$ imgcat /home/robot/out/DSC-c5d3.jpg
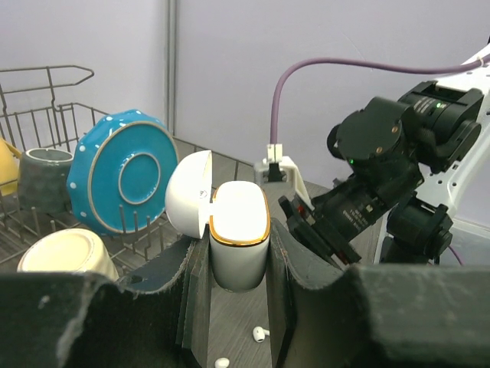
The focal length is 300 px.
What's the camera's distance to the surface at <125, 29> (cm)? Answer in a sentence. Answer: I'd estimate 77.5 centimetres.
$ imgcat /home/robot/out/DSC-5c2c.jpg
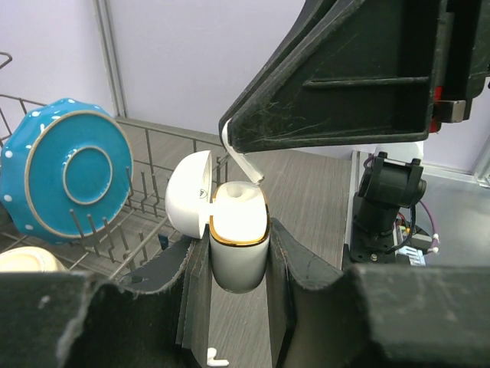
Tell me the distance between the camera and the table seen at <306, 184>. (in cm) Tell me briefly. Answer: 66.3 centimetres.
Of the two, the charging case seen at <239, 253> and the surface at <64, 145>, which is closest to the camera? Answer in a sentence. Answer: The charging case seen at <239, 253> is nearer.
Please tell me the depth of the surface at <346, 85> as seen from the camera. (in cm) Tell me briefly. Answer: Close to 11.3 centimetres.
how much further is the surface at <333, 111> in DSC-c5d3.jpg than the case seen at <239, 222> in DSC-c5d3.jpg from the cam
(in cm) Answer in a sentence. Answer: The surface at <333, 111> in DSC-c5d3.jpg is 66.1 centimetres farther back.
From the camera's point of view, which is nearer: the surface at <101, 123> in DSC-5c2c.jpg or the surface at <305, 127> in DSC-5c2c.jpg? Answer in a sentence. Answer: I'd say the surface at <305, 127> in DSC-5c2c.jpg.
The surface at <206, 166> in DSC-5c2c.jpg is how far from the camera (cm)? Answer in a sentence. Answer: It's about 11.8 centimetres away.
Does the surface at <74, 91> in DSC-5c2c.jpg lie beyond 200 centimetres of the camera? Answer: nope
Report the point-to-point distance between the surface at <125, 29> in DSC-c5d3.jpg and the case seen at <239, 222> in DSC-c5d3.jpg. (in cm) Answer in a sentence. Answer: That's roughly 84.6 centimetres.
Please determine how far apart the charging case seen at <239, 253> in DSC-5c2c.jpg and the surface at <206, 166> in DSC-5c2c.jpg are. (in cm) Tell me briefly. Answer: About 3.6 centimetres apart.
